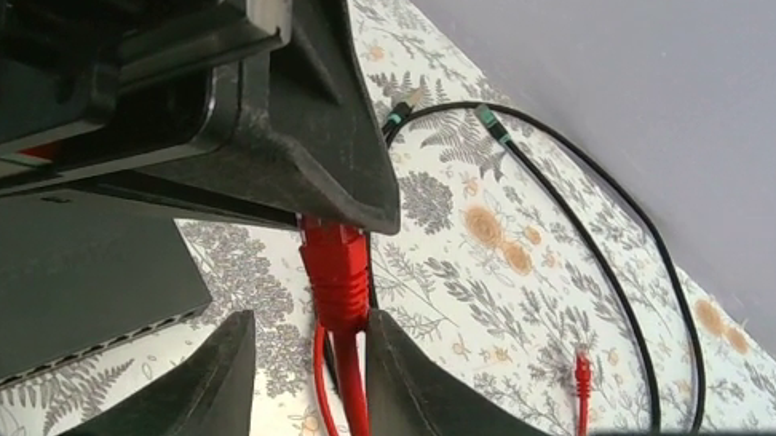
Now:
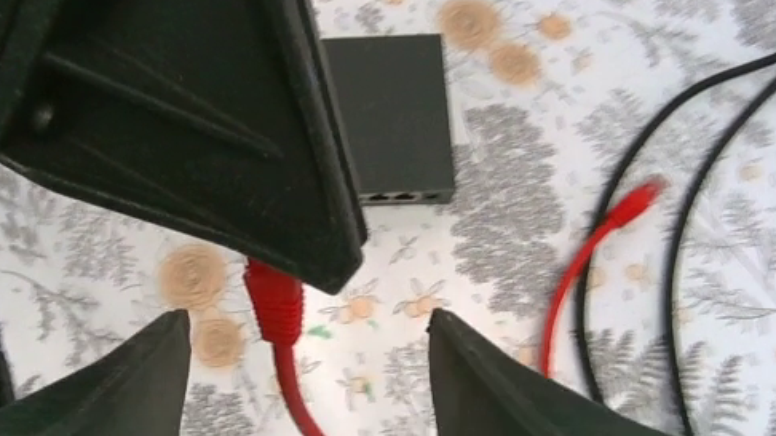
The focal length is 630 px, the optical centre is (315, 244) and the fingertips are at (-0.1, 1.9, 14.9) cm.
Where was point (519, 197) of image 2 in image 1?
[254, 290]
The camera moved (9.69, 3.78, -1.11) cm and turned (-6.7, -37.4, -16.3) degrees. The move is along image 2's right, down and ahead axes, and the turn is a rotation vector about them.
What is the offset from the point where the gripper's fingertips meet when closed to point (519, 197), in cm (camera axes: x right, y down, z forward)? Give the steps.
Same point in image 1: (254, 290)
Lens distortion: small
Without the rotation = (254, 290) rotated by (6.7, 37.4, 16.3) degrees = (699, 261)
Shift in x = 699 - 519 = 180 px
Pixels from centre = 699 - 315 = 384 px
Depth = (focal length * move right - pixels from centre * move ahead) / shift = (630 * 9.69 - 384 * (-1.11)) / 180 = (6104.7 - (-426.24)) / 180 = 6530.94 / 180 = 36.3 cm
Right of the camera = (x - centre x) * depth / focal length = (519 - 315) * 36.3 / 630 = 11.8 cm
Down from the camera = (y - centre y) * depth / focal length = (197 - 244) * 36.3 / 630 = -2.7 cm
Offset = (right, down, depth) - fingertips = (11.8, -2.7, 36.3) - (-0.1, 1.9, 14.9) = (11.9, -4.6, 21.4) cm
If I closed now, would that point be between the fingertips? no
